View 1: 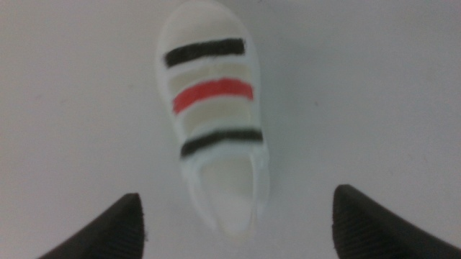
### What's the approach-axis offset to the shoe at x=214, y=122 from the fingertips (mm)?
46 millimetres

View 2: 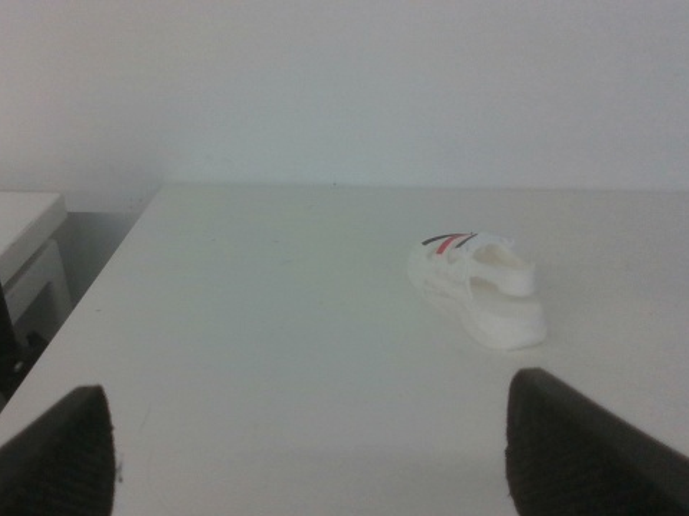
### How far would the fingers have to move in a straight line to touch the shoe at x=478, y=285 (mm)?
321 millimetres

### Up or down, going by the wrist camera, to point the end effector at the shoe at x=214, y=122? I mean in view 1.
Up

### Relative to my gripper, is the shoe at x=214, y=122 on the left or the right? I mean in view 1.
Left

